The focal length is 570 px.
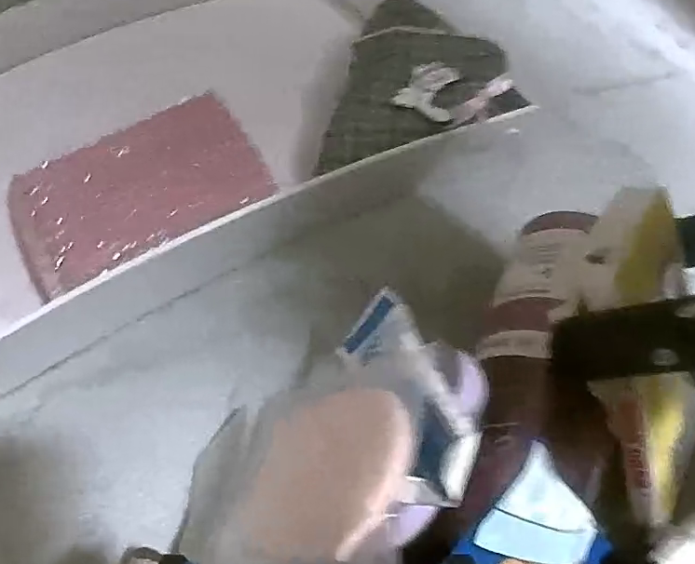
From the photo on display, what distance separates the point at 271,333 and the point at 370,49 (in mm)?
142

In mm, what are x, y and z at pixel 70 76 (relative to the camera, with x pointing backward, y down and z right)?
(-269, -119, -143)

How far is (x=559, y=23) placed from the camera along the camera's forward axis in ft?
1.269

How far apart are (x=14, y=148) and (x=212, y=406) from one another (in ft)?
0.548

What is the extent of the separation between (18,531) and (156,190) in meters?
0.139

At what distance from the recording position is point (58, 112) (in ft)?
0.837

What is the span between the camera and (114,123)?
0.256 m

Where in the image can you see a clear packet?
(328, 485)

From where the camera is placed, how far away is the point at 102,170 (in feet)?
0.728

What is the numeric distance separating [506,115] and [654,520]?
17.8 cm

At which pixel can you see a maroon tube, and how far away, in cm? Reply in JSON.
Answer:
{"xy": [535, 288], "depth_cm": 18.0}

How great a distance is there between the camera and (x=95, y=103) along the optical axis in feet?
0.857

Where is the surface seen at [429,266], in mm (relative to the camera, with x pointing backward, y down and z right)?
(-236, -7, 34)

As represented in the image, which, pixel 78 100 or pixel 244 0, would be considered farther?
pixel 244 0

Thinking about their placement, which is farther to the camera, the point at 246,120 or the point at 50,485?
the point at 246,120

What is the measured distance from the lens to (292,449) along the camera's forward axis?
13.6cm

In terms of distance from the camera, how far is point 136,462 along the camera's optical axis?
7.02 inches

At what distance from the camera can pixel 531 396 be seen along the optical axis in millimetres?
155

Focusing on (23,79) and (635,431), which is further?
(23,79)
